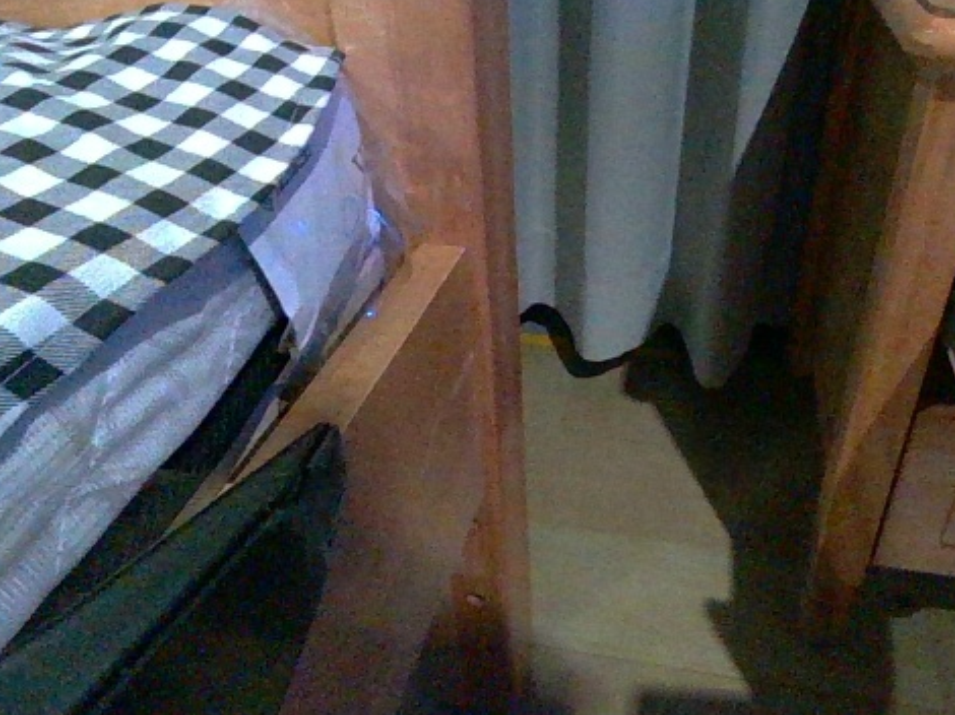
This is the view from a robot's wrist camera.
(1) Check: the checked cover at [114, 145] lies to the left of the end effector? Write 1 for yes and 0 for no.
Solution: 1
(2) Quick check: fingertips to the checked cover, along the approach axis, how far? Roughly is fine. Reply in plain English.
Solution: The forward distance from the fingertips along the tool axis to the checked cover is 16 cm.
